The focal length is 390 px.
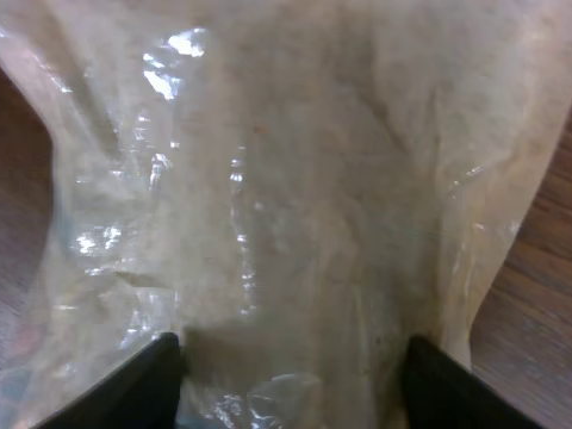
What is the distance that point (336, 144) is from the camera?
10.3 cm

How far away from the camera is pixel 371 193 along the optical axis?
0.10 m

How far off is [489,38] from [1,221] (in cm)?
16.6

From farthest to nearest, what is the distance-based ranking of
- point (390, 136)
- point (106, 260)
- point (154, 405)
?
point (106, 260) > point (390, 136) > point (154, 405)

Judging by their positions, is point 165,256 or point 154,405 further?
point 165,256

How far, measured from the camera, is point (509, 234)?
0.10m

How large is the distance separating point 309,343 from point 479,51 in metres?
0.09

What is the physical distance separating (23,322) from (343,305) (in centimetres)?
11.6

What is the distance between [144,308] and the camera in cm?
11.7

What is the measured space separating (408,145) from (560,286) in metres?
0.05

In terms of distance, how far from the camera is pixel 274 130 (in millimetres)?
106

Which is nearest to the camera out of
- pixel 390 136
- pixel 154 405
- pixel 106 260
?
pixel 154 405

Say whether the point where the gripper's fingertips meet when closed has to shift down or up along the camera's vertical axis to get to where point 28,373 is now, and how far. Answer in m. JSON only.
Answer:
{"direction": "down", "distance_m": 0.022}

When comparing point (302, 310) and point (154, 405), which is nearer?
point (154, 405)

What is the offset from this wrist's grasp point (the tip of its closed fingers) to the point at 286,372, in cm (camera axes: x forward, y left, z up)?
(1.1, 0.1, -0.9)

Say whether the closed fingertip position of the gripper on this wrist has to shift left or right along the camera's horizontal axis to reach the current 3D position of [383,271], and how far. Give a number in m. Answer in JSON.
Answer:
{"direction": "right", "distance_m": 0.025}

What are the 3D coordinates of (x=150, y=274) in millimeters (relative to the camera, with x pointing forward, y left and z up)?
(116, 40, -18)

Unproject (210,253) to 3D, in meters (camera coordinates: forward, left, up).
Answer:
(0.110, 0.021, -0.011)

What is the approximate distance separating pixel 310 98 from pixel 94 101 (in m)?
0.07

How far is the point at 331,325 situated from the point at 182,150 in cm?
6.5

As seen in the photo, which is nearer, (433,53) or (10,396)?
(433,53)

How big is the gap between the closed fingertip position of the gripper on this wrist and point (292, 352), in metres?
0.01

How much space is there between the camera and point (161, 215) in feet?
0.38

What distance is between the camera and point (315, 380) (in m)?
0.10

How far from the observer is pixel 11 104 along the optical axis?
13.7cm

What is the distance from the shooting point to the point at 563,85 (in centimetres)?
9.4

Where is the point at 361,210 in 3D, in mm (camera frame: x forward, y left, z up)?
(102, -20, 1)
